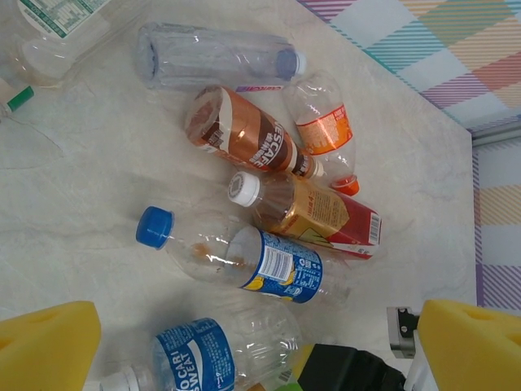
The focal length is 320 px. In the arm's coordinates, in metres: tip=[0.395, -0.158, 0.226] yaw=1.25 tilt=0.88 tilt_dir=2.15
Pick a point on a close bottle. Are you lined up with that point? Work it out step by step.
Close bottle: at (216, 248)
Where the gripper would land if lowered straight down: (101, 281)
Gap right in the image ≈ 0.082 m
Gap up in the image ≈ 0.027 m
Image right, in the arm's axes = (cos(yaw), sin(yaw)) = (cos(1.25), sin(1.25)) = (0.315, 0.949)
Image up, in the arm's axes = (-sin(yaw), cos(yaw)) = (-0.949, 0.315)
Move = gap right × image right + gap up × image up = 0.082 × (0.315, 0.949) + 0.027 × (-0.949, 0.315) = (0.000, 0.086) m
New position = tip + move = (0.395, -0.158) + (0.000, 0.086) = (0.395, -0.072) m
Length of the move = √(0.000² + 0.086²) = 0.086 m
Lined up (within 0.02 m)? 0.086 ≥ 0.02, so no
